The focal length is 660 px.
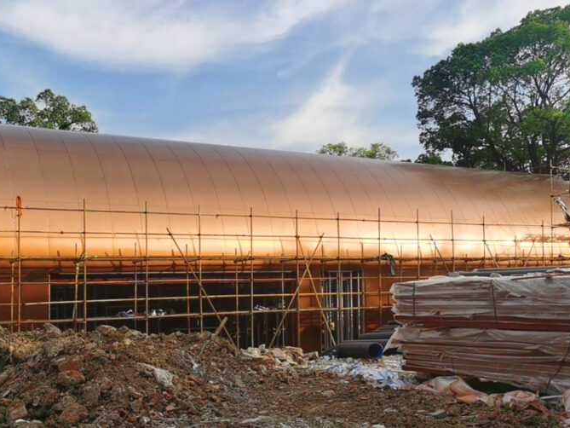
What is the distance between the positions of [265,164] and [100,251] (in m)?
5.93

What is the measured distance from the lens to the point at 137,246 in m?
14.1

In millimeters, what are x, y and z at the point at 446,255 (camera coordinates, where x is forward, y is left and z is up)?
(19029, -4530, -1162)

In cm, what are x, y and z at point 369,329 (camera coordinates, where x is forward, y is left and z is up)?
(1782, -223, -307)

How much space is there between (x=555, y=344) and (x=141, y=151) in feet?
35.6

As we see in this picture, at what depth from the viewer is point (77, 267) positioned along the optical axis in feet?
42.9

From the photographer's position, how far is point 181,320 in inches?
604

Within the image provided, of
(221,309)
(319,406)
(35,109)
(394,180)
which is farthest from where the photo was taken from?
(35,109)

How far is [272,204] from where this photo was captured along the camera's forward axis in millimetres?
16727

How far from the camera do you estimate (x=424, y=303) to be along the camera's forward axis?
411 inches

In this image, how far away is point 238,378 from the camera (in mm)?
10085

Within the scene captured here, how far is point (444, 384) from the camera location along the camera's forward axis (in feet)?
31.7

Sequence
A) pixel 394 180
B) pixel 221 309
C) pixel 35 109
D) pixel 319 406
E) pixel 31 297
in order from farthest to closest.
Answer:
pixel 35 109, pixel 394 180, pixel 221 309, pixel 31 297, pixel 319 406

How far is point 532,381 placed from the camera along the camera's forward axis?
906 cm

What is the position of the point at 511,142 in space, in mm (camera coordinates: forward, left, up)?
(29140, -9646, 3042)

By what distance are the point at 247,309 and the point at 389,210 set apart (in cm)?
518

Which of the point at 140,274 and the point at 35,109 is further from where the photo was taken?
the point at 35,109

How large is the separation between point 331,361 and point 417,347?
324 cm

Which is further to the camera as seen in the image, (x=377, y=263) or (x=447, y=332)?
(x=377, y=263)

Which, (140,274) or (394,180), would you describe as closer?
(140,274)

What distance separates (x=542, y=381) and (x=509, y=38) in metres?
21.7

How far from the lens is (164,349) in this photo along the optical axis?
33.9 feet

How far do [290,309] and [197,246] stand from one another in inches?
109
